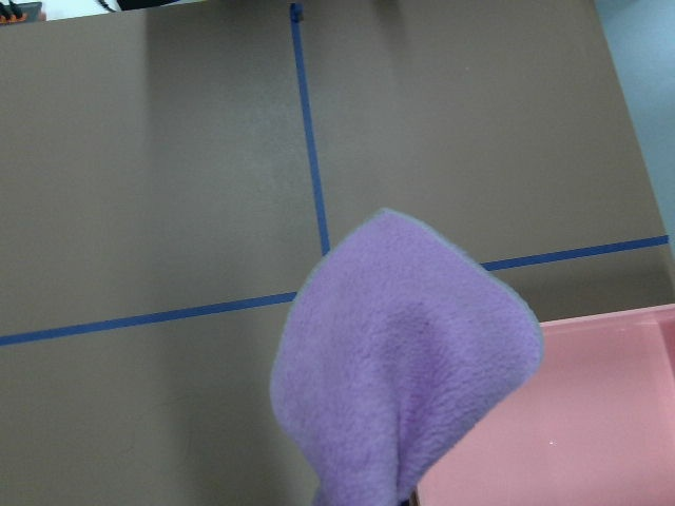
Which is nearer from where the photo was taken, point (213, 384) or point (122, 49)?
point (213, 384)

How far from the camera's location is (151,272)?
1.820ft

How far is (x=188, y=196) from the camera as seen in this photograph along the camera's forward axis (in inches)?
22.66

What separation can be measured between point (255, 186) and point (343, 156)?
0.111 meters

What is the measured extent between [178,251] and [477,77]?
0.423m

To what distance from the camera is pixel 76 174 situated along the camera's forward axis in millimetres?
580

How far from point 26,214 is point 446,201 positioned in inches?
19.39

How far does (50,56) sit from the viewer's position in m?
0.616

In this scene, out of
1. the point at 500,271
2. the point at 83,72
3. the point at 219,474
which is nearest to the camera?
the point at 219,474

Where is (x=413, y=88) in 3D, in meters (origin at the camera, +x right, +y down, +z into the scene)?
(0.094, -0.205, 0.610)

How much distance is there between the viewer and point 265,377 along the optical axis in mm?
530

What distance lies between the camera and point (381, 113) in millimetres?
602

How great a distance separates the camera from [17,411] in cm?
51.9

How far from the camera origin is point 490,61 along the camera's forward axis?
0.619 metres

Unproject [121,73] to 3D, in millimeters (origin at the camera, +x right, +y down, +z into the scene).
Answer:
(-272, -224, 611)

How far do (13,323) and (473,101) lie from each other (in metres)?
0.596

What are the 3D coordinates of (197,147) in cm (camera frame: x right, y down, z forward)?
(-17.1, -12.6, 59.0)

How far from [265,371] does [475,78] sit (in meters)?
0.438

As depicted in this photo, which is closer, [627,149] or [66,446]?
[66,446]

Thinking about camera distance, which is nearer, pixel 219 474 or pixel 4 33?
pixel 219 474

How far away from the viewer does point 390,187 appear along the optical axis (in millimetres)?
581

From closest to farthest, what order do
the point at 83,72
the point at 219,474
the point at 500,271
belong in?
the point at 219,474 → the point at 500,271 → the point at 83,72

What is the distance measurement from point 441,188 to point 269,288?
0.769ft
